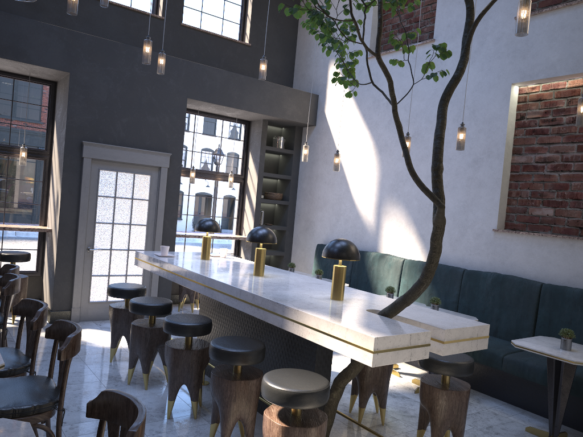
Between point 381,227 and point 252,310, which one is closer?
point 252,310

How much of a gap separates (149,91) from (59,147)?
132cm

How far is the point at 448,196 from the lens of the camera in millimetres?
6054

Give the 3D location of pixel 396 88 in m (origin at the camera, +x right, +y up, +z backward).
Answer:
(1.42, 1.82, -6.82)

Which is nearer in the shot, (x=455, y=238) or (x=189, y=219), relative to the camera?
(x=455, y=238)

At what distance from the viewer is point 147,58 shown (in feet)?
15.6

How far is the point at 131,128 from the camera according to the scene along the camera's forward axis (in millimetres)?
6446

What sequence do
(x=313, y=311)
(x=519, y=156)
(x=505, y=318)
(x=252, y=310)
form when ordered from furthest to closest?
(x=519, y=156)
(x=505, y=318)
(x=252, y=310)
(x=313, y=311)

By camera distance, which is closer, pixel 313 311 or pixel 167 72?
pixel 313 311

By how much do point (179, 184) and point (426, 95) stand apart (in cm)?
345

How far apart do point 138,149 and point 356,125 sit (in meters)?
3.11

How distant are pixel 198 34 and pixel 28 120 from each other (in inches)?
110

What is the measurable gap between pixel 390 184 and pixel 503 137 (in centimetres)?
168

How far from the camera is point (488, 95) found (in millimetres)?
5690

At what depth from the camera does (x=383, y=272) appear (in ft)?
21.6

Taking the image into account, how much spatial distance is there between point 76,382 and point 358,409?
7.82 feet

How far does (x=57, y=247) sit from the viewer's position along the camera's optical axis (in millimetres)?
6045

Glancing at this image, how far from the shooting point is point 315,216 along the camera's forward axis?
26.5 feet

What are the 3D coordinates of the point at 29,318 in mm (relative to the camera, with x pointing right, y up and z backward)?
(-1809, -662, -3492)

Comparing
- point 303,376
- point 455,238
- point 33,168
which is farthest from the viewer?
point 33,168

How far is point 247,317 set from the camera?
13.9 ft

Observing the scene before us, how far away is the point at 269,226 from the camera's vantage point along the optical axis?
324 inches

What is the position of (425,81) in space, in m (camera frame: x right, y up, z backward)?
(1.71, 1.81, -6.43)
